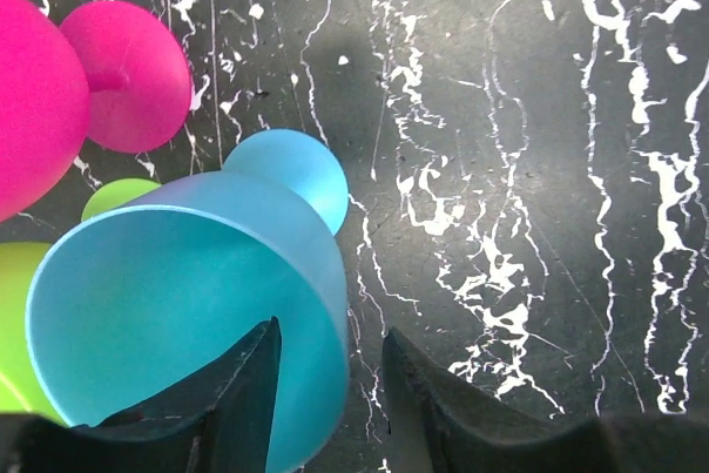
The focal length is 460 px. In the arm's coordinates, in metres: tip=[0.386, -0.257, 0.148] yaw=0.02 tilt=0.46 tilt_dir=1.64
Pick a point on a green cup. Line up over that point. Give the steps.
Green cup: pixel (4, 385)
Spot straight below the gripper: (330, 330)
Gap right in the picture ≈ -0.086 m
Gap up in the picture ≈ 0.000 m
Picture right, in the arm's axes = (cos(yaw), sin(yaw)) = (cos(0.02), sin(0.02)) = (1.000, 0.020)
Picture up, in the arm's axes = (-sin(yaw), cos(yaw)) = (-0.020, 1.000)
Move = gap right × picture right + gap up × picture up = -0.086 × (1.000, 0.020) + 0.000 × (-0.020, 1.000) = (-0.086, -0.002) m
New position = tip + move = (0.386, -0.257) + (-0.086, -0.002) = (0.300, -0.259) m
Distance to move = √((-0.086)² + (-0.002)²) = 0.086 m
Lined up already (within 0.02 m)? 0.086 ≥ 0.02, so no
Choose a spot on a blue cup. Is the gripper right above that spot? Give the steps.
Blue cup: pixel (149, 289)
Spot straight below the gripper: (330, 330)
Gap right in the picture ≈ -0.062 m
Gap up in the picture ≈ 0.008 m
Picture right, in the arm's axes = (cos(yaw), sin(yaw)) = (cos(0.02), sin(0.02)) = (1.000, 0.020)
Picture up, in the arm's axes = (-sin(yaw), cos(yaw)) = (-0.020, 1.000)
Move = gap right × picture right + gap up × picture up = -0.062 × (1.000, 0.020) + 0.008 × (-0.020, 1.000) = (-0.062, 0.007) m
New position = tip + move = (0.386, -0.257) + (-0.062, 0.007) = (0.324, -0.250) m
Distance to move = √((-0.062)² + 0.007²) = 0.062 m
Lined up (within 0.02 m)? 0.062 ≥ 0.02, so no
